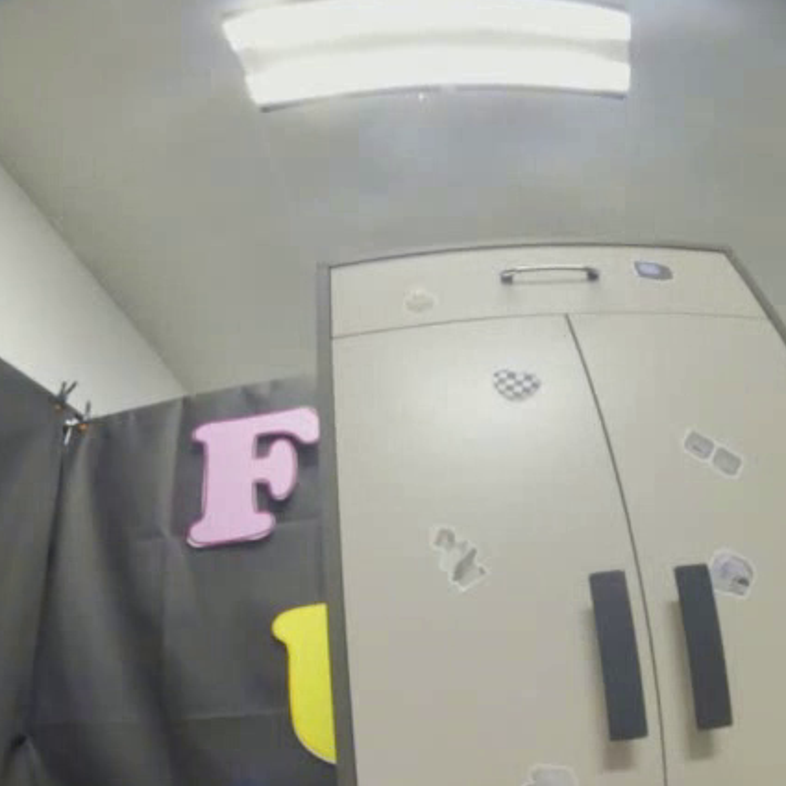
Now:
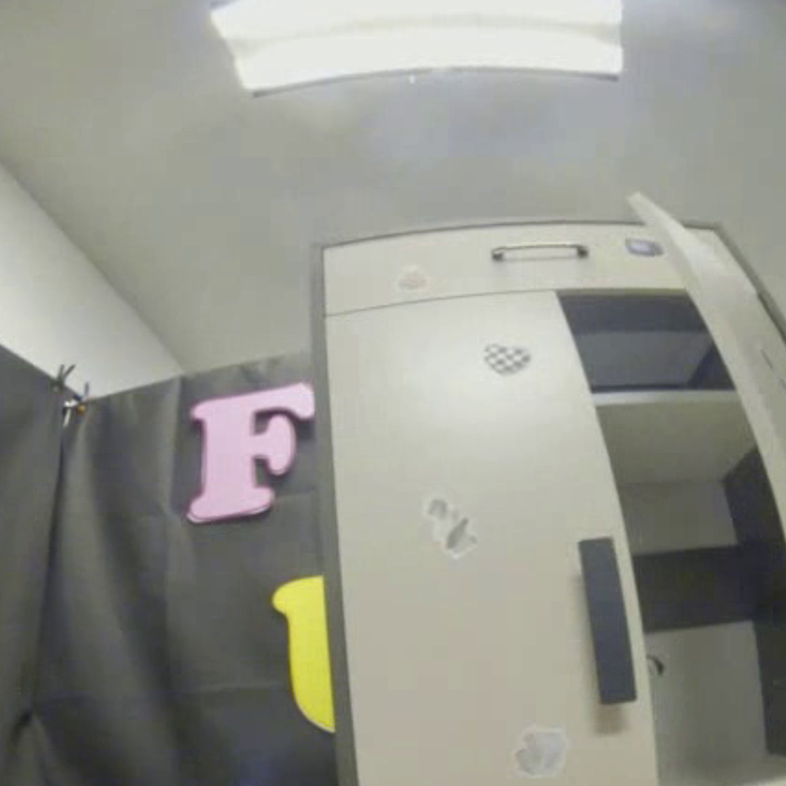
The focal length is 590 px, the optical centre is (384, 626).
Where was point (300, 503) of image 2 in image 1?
[302, 530]
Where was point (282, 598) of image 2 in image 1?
[282, 626]
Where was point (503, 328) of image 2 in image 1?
[513, 352]
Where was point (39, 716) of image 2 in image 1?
[33, 740]
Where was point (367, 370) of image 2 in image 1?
[373, 394]
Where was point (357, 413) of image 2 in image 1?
[363, 438]
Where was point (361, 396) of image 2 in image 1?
[367, 421]
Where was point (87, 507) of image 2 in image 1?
[87, 528]
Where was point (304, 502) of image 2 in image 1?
[306, 528]
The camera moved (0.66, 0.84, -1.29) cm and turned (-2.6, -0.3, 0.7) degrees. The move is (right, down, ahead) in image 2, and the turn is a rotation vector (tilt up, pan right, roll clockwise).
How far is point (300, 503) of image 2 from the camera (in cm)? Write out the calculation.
Same point in image 1: (302, 530)
Lens distortion: too large to triangulate
Depth ≈ 118.4 cm
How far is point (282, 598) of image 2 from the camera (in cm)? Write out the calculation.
Same point in image 1: (282, 626)
Lens distortion: small
Without the rotation = (282, 626) rotated by (2.6, 0.3, -0.7) degrees = (285, 600)
Shift in x = 285 - 282 = 3 px, too small to triangulate
Depth ≈ 113.6 cm
